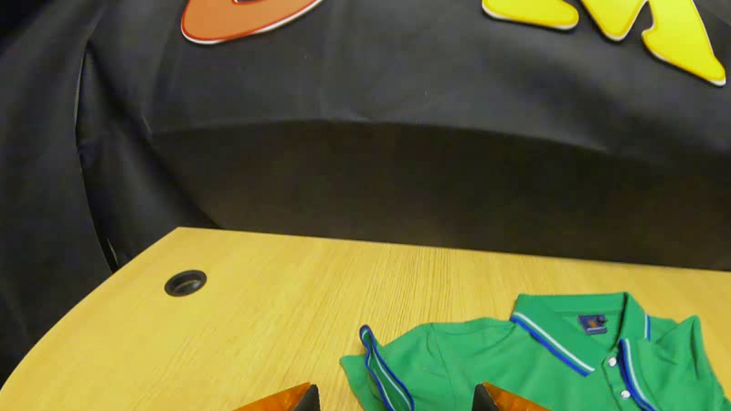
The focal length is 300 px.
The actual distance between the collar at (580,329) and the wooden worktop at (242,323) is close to 32.9 centimeters.
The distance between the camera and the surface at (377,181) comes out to 30.6 centimeters.
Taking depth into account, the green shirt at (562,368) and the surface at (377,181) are 27.0 centimeters apart.
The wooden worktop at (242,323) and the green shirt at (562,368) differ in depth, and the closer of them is the green shirt.
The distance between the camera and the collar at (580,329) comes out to 19.6 centimeters.
